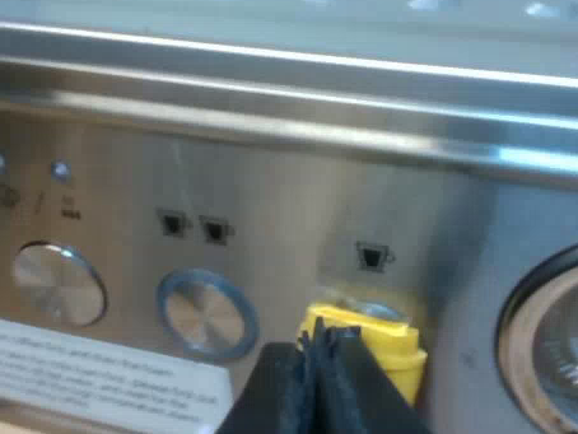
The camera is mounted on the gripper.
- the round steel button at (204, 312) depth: 14.3 centimeters.
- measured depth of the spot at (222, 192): 12.9 centimeters.
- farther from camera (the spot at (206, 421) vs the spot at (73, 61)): The spot at (206, 421).
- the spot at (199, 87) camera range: 12.4 centimeters.
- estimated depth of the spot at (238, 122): 12.2 centimeters.
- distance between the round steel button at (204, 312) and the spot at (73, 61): 5.0 centimeters.
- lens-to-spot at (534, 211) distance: 11.4 centimeters.
